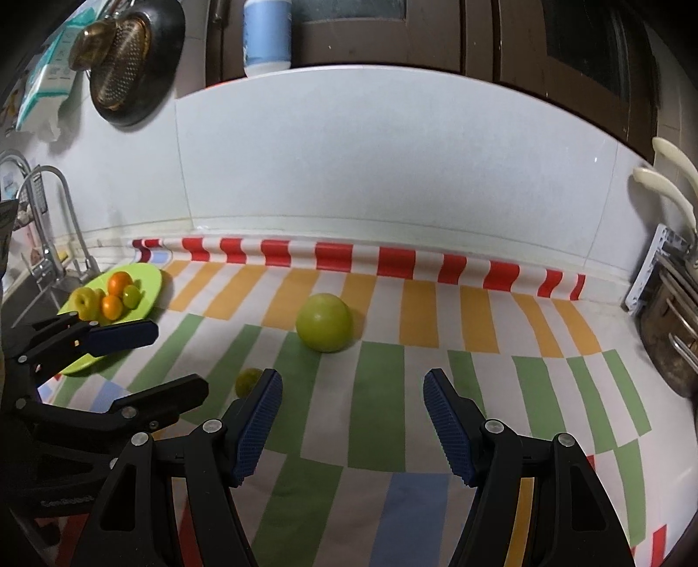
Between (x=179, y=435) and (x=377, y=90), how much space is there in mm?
361

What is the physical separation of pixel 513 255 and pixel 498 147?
13.7 cm

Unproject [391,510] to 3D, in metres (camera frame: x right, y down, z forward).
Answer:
(0.023, 0.128, 0.126)

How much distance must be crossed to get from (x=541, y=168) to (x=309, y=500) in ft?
1.260

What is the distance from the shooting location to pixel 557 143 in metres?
0.204

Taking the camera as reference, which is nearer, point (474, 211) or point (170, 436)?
point (170, 436)

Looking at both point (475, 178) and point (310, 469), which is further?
point (475, 178)

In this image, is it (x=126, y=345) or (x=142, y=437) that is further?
(x=126, y=345)

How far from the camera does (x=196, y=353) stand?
0.717ft

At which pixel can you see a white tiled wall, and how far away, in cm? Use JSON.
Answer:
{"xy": [392, 174], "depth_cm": 27.3}

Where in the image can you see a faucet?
(39, 219)

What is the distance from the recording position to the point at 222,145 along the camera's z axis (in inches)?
10.57

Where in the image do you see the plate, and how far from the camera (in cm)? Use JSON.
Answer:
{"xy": [150, 284], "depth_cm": 28.0}

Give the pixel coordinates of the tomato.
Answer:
[247, 380]

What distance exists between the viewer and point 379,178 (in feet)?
0.911

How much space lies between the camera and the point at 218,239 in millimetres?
324

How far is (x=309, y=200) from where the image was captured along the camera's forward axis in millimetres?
306

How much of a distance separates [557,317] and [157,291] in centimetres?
49.1

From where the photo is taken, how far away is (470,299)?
293mm

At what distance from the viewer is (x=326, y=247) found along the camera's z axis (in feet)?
1.014

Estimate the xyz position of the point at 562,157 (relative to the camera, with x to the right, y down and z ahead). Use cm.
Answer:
(25.0, -17.0, 21.2)
